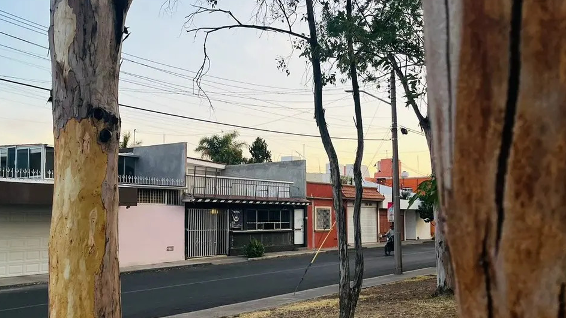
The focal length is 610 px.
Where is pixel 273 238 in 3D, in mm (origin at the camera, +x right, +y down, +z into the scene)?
(-491, 4091, 31309)

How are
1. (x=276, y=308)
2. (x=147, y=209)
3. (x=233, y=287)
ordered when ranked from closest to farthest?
(x=276, y=308) → (x=233, y=287) → (x=147, y=209)

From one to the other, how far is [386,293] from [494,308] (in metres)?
12.8

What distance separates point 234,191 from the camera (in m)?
29.5

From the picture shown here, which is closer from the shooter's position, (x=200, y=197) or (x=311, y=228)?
(x=200, y=197)

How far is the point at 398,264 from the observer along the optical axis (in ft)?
57.2

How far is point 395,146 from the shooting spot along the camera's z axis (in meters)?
17.2

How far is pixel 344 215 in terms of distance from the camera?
8.24 m

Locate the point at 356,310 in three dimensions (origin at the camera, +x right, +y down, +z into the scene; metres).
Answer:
(1.26, 2.61, 10.40)

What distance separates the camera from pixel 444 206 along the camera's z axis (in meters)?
0.66

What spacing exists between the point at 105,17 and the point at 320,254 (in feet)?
82.4

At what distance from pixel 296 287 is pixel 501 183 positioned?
14.5 m

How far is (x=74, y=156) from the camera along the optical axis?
496cm

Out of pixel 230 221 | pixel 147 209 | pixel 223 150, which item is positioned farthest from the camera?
pixel 223 150

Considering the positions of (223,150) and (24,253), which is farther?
(223,150)

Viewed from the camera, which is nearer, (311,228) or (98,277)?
(98,277)

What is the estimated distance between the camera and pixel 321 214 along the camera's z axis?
115ft

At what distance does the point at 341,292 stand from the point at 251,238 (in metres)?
22.0

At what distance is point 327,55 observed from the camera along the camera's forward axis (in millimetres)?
8637

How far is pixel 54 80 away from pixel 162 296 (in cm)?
1007

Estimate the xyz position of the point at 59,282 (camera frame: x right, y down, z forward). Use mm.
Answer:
(-1757, 972, 4842)

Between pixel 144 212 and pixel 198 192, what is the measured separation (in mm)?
3403

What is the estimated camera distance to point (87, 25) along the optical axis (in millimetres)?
5076
